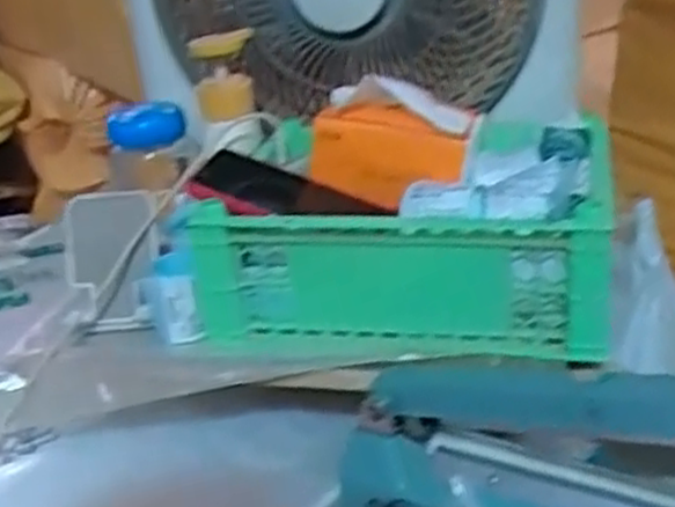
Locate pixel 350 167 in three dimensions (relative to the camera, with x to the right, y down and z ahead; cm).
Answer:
(1.0, -6.7, 67.9)

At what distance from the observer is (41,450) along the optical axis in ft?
2.24

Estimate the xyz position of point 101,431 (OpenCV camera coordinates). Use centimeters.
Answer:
(-18.5, 13.9, 70.2)

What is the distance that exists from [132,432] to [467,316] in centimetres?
29.1

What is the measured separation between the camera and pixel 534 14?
0.75 metres

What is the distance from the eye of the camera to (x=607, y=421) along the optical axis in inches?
18.60

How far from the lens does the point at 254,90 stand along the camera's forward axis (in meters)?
0.75

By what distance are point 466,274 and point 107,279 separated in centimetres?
26.2

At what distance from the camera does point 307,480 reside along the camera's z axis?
61.3cm

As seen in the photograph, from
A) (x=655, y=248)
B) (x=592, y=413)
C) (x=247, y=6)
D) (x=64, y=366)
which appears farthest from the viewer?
(x=247, y=6)

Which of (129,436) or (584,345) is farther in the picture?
(129,436)

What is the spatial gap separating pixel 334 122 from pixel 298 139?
12.0 cm

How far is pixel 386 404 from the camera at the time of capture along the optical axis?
545 mm

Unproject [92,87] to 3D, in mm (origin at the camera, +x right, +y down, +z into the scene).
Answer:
(-417, -283, 1516)

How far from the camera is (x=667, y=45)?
845mm

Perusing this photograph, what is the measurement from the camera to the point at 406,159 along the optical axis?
663mm

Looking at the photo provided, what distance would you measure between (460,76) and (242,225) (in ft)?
0.93

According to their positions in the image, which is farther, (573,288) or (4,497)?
(4,497)

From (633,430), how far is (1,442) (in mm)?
454

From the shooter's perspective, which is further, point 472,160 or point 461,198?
point 472,160

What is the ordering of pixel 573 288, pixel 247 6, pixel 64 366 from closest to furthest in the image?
pixel 573 288 < pixel 64 366 < pixel 247 6

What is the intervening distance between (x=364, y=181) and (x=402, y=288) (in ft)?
0.39

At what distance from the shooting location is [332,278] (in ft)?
2.02
